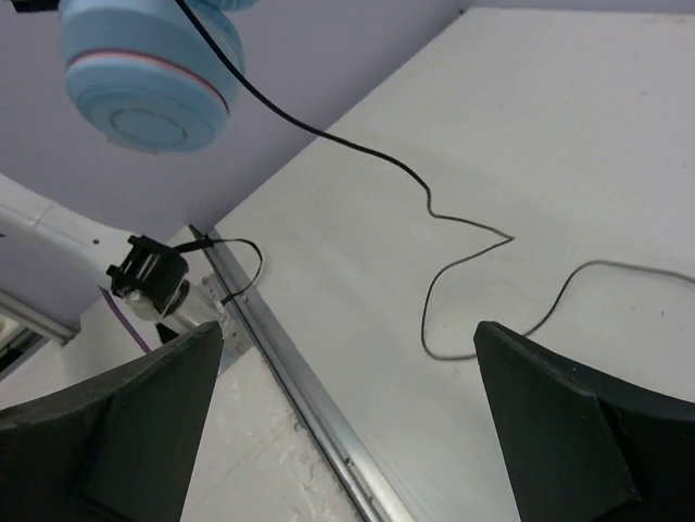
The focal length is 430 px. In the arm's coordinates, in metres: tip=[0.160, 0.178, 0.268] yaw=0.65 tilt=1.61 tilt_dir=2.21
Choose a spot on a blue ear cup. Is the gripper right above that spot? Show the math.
Blue ear cup: pixel (146, 81)
Where the gripper would land: (499, 519)
Offset right in the image ≈ -0.066 m
Offset up in the image ≈ 0.108 m
Image right, in the arm's axes = (cos(yaw), sin(yaw)) = (cos(0.65), sin(0.65)) = (0.796, 0.605)
Image up, in the arm's axes = (-sin(yaw), cos(yaw)) = (-0.605, 0.796)
Move = offset right · image right + offset up · image up = -0.066 · (0.796, 0.605) + 0.108 · (-0.605, 0.796) = (-0.118, 0.046) m
Goal = tip + move = (0.160, 0.178) + (-0.118, 0.046) = (0.042, 0.224) m
Length of the move = √((-0.118)² + 0.046²) = 0.127 m
Lined up (within 0.02 m)? 0.127 ≥ 0.02, so no
